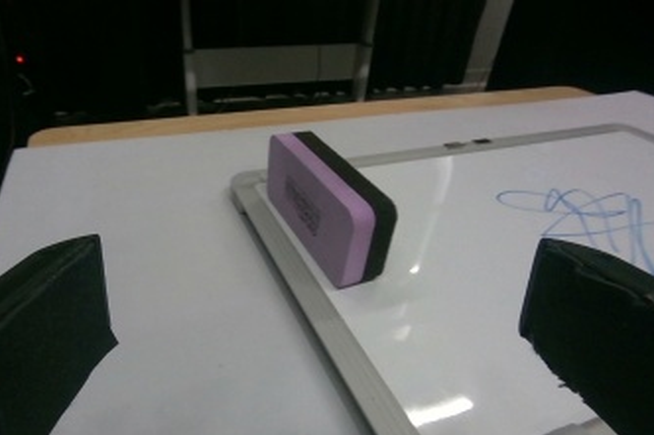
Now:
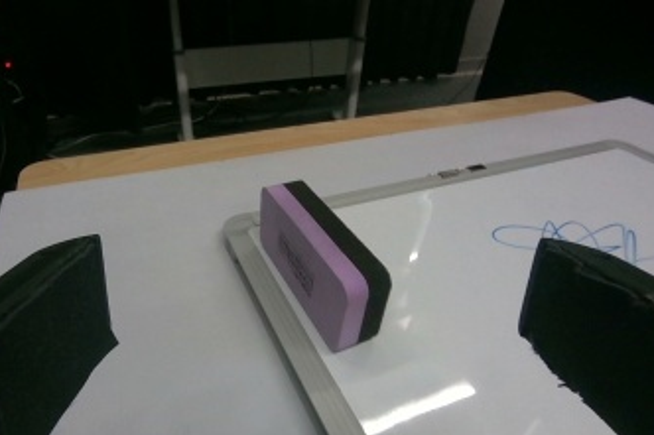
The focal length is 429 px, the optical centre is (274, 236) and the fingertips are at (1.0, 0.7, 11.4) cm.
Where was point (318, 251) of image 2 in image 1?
[326, 185]
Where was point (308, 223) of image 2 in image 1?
[316, 163]
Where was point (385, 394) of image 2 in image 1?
[389, 326]
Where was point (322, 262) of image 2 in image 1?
[329, 195]
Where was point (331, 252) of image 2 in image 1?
[339, 187]
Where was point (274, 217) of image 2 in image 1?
[282, 162]
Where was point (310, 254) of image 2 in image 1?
[317, 190]
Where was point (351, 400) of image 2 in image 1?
[355, 330]
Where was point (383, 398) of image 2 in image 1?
[387, 329]
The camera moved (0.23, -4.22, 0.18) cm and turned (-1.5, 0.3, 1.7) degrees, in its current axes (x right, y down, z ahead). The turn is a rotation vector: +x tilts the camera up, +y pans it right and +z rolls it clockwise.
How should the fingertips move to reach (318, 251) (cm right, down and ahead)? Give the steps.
Match in image 1: (326, 185)
Lens distortion: small
With the camera's turn undone = (326, 185) rotated by (1.5, -0.3, -1.7) degrees = (322, 172)
Disparity in y = 172 - 251 = -79 px
Pixels from centre = 172 - 236 = -64 px
Depth = (focal length * move down - pixels from centre * move ahead) / disparity = (429 * (-4.22) - (-64) * 0.18) / (-79) = (-1810.38 - (-11.52)) / (-79) = -1798.86 / (-79) = 22.8 cm
Right of the camera = (x - centre x) * depth / focal length = (318 - 274) * 22.8 / 429 = 2.3 cm
Down from the camera = (y - centre y) * depth / focal length = (251 - 236) * 22.8 / 429 = 0.8 cm
From the fingertips = (right, down, depth) - fingertips = (2.3, 0.8, 22.8) - (1.0, 0.7, 11.4) = (1.3, 0.1, 11.4) cm
Between the fingers? no
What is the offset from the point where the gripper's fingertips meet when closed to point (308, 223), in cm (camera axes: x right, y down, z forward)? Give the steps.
Match in image 1: (316, 163)
Lens distortion: small
With the camera's turn undone = (316, 163) rotated by (1.5, -0.3, -1.7) degrees = (312, 150)
Disparity in y = 150 - 223 = -73 px
Pixels from centre = 150 - 236 = -86 px
Depth = (focal length * move down - pixels from centre * move ahead) / disparity = (429 * (-4.22) - (-86) * 0.18) / (-73) = (-1810.38 - (-15.48)) / (-73) = -1794.9 / (-73) = 24.6 cm
Right of the camera = (x - centre x) * depth / focal length = (308 - 274) * 24.6 / 429 = 1.9 cm
Down from the camera = (y - centre y) * depth / focal length = (223 - 236) * 24.6 / 429 = -0.7 cm
From the fingertips = (right, down, depth) - fingertips = (1.9, -0.7, 24.6) - (1.0, 0.7, 11.4) = (0.9, -1.4, 13.2) cm
Between the fingers? no
